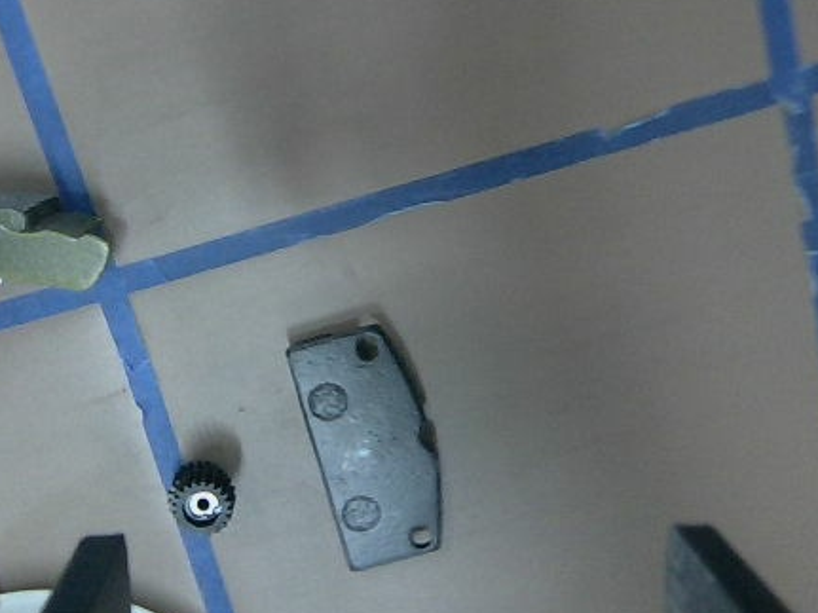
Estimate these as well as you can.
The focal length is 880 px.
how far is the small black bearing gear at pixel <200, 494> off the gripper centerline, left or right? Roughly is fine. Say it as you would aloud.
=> left fifty-six millimetres
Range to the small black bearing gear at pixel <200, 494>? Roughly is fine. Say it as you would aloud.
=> three hundred six millimetres
